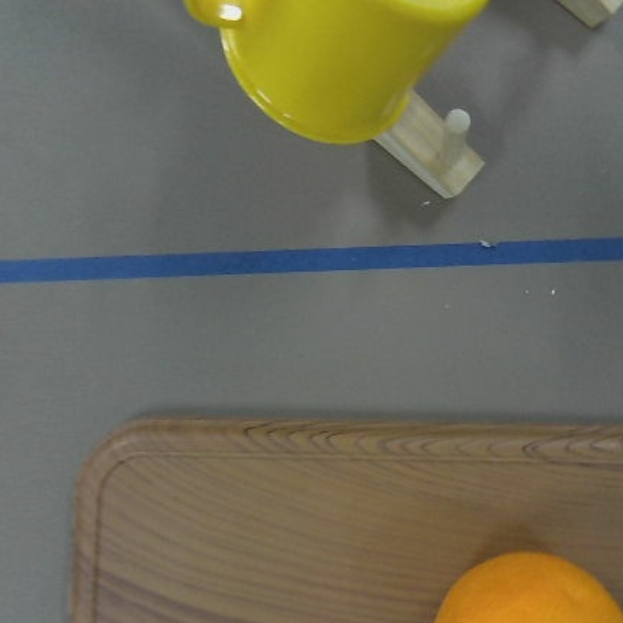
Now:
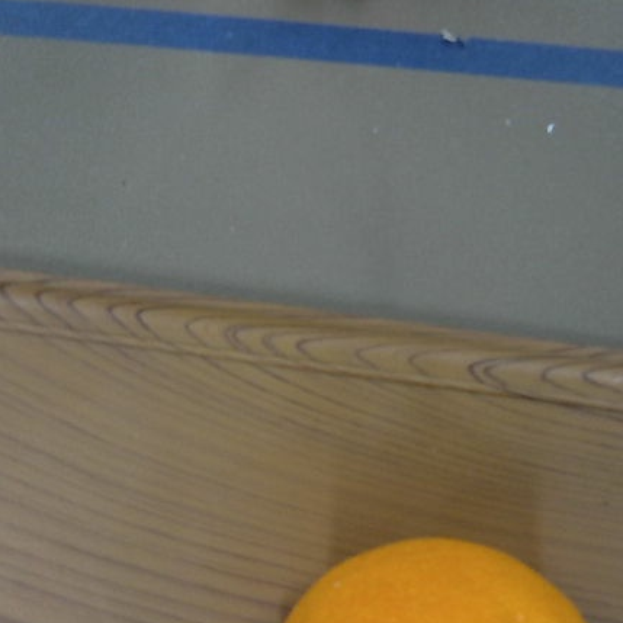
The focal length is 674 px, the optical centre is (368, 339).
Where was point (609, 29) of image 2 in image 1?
[582, 227]
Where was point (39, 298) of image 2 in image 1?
[269, 435]
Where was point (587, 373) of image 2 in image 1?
[592, 444]
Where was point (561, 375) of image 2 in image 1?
[577, 446]
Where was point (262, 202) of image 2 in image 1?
[384, 358]
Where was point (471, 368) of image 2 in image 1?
[524, 448]
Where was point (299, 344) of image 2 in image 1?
[422, 446]
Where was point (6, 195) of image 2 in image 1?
[230, 372]
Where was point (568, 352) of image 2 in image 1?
[580, 431]
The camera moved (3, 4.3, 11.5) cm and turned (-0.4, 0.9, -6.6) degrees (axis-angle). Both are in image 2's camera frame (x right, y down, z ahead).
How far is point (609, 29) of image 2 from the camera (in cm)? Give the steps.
Same point in image 1: (582, 227)
Lens distortion: small
Corrected for the turn = (582, 227) rotated by (0.4, -0.9, 6.6) degrees = (582, 247)
Shift in y = 247 - 29 = 218 px
Pixels from centre = 247 - 339 = -92 px
Depth = (focal length * move down - pixels from centre * move ahead) / shift = (674 * 4.3 - (-92) * 11.5) / 218 = (2898.2 - (-1058)) / 218 = 3956.2 / 218 = 18.1 cm
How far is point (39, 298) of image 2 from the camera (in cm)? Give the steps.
Same point in image 1: (269, 435)
Lens distortion: small
Corrected for the turn = (269, 435) rotated by (0.4, -0.9, 6.6) degrees = (248, 418)
Shift in x = 248 - 39 = 209 px
Pixels from centre = 248 - 368 = -120 px
Depth = (focal length * move right - pixels from centre * move ahead) / shift = (674 * 3 - (-120) * 11.5) / 209 = (2022 - (-1380)) / 209 = 3402 / 209 = 16.3 cm
